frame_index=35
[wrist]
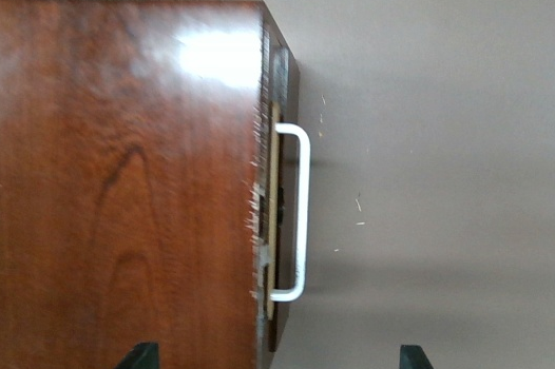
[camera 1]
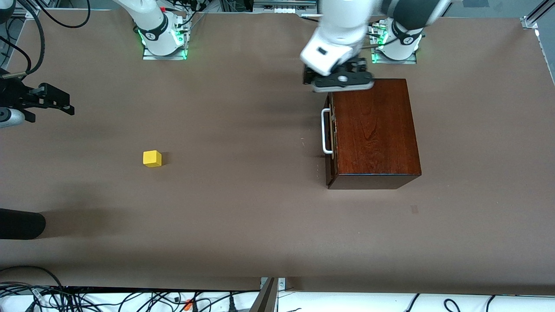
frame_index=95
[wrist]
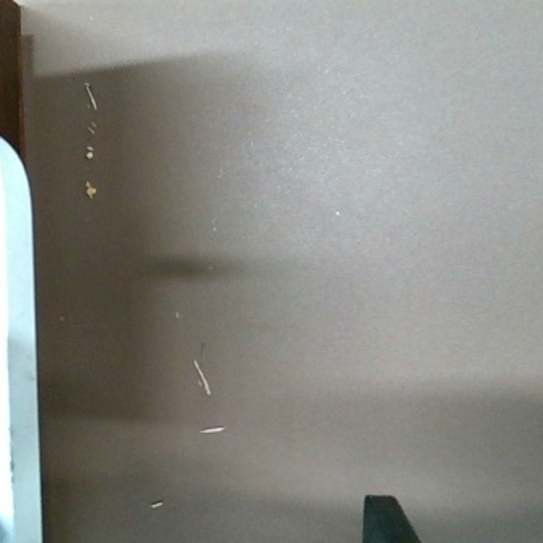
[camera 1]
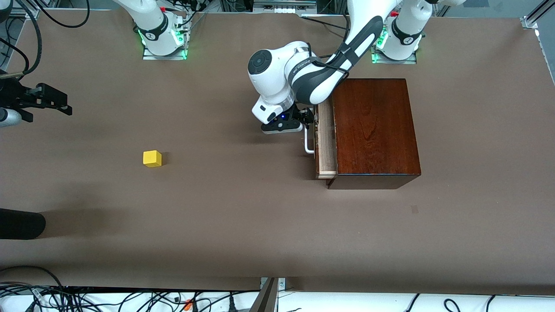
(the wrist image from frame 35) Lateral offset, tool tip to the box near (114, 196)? Maybe 14.7 cm to the left.
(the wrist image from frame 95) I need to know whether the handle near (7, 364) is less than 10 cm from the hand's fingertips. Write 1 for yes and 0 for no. 1
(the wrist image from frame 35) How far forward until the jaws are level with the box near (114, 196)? Close to 17.3 cm.
